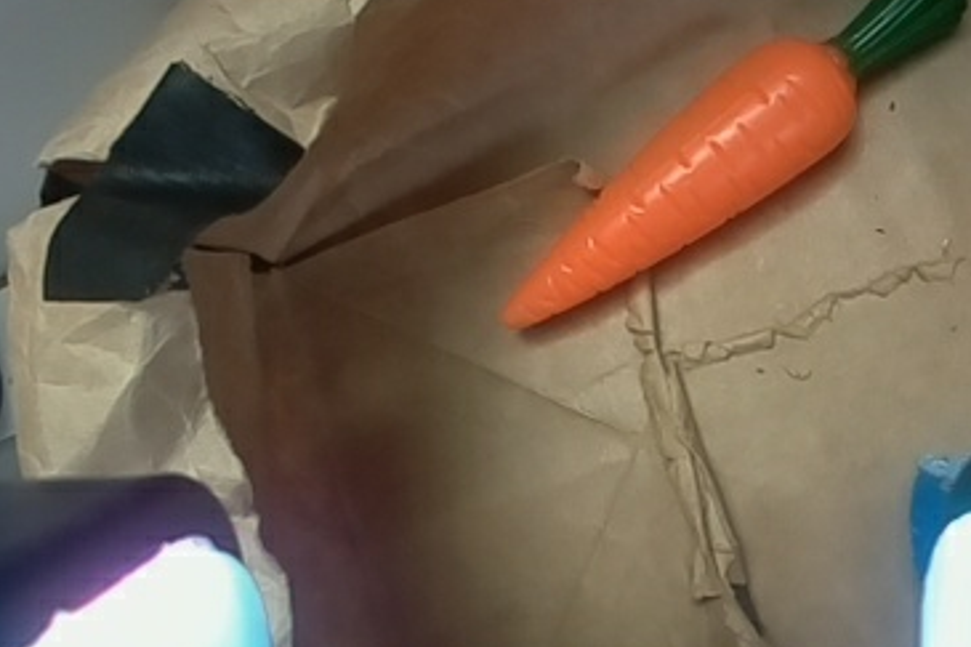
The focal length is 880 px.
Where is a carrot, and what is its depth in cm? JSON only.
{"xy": [786, 107], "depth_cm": 19.6}
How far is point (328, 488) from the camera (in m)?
0.225
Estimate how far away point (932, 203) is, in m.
0.205
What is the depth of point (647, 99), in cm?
22.2
